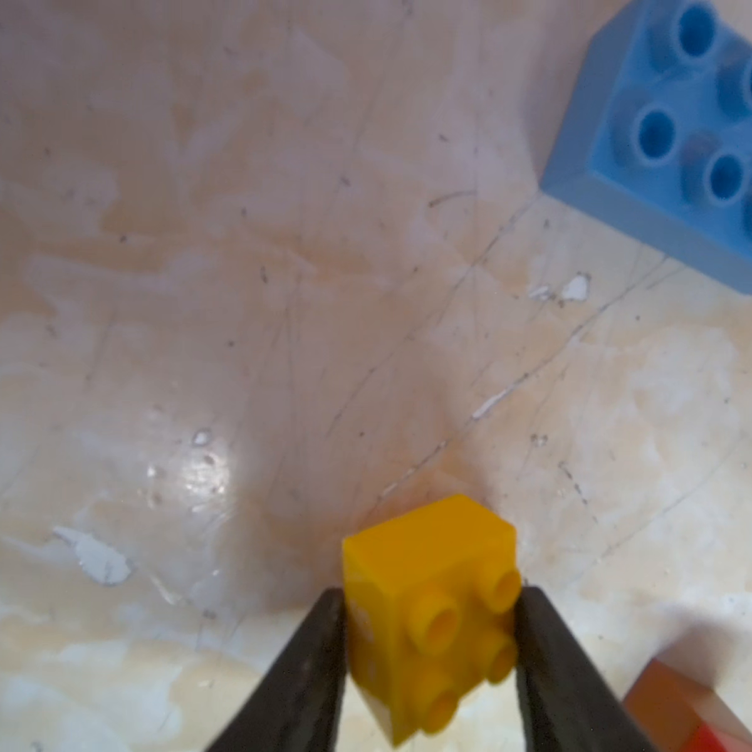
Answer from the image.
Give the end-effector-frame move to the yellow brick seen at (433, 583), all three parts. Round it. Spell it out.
Right zero centimetres, up two centimetres, back one centimetre
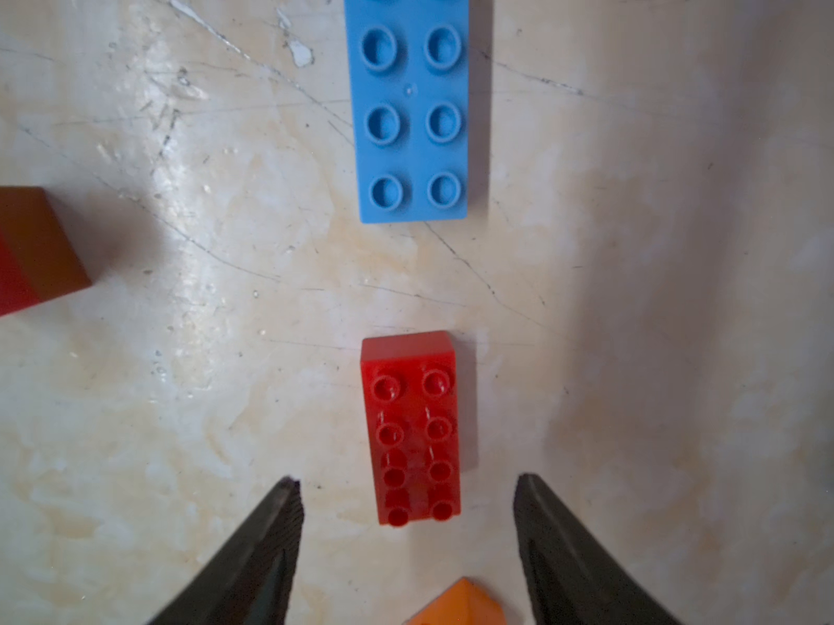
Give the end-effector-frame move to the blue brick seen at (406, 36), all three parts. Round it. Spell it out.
Left zero centimetres, up eleven centimetres, forward five centimetres
